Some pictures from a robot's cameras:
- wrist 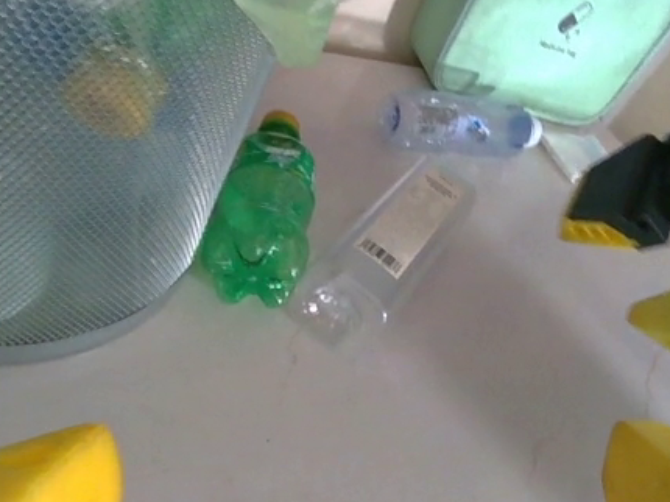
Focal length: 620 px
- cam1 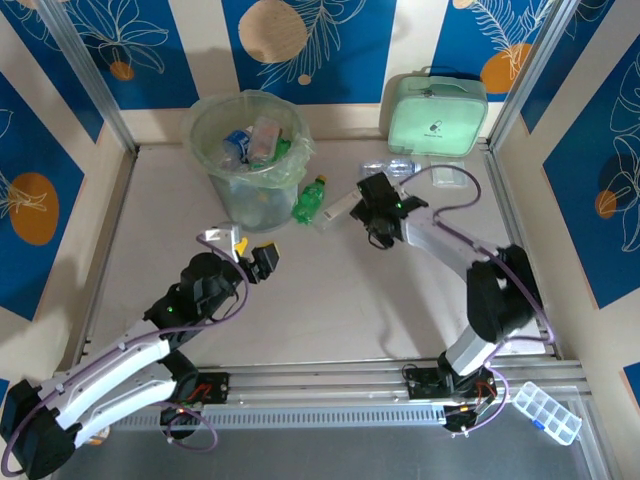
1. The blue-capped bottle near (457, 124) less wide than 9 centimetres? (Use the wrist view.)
yes
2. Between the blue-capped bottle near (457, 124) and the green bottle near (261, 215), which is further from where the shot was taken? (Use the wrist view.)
blue-capped bottle
